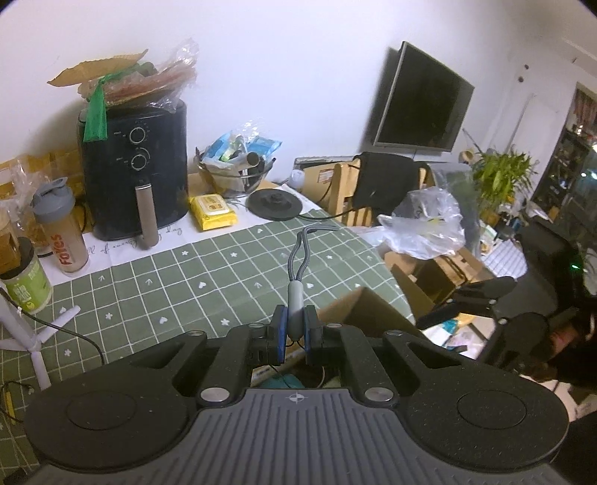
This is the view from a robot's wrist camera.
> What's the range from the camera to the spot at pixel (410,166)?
about 86.8 cm
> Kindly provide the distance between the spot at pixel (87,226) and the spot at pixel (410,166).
about 99.5 cm
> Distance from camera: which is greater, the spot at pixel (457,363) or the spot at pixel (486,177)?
the spot at pixel (486,177)
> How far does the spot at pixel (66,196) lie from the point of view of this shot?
about 35.4 cm
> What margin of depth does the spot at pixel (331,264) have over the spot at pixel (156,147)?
about 15.7 cm
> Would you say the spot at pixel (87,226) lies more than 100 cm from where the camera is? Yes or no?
no
